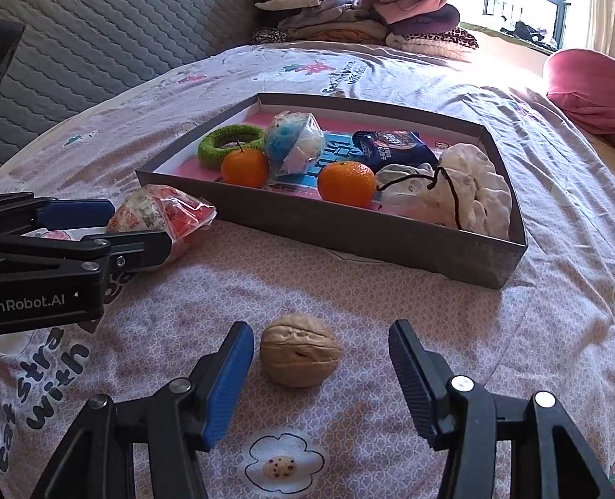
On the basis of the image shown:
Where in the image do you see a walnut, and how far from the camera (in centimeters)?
(300, 348), 11.3 centimeters

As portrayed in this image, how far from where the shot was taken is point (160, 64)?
0.739 m

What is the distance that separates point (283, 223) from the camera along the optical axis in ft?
0.634

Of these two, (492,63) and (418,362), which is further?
(492,63)

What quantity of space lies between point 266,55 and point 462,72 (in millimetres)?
531

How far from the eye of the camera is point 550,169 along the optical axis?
0.891 ft

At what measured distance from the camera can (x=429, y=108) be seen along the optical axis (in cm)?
40.0

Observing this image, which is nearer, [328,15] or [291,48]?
[291,48]

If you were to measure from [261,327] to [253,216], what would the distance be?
0.277 ft

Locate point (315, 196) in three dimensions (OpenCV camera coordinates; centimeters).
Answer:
(0.6, -4.1, 22.6)

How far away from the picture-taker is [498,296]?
0.156m

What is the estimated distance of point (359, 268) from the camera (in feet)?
0.575

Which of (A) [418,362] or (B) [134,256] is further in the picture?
(B) [134,256]

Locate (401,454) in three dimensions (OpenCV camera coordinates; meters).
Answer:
(0.038, 0.087, 0.098)

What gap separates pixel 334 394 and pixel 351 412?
1.2 cm

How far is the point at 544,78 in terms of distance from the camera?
553 millimetres

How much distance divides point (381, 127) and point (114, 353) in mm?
348

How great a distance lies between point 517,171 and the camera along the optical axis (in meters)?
0.270
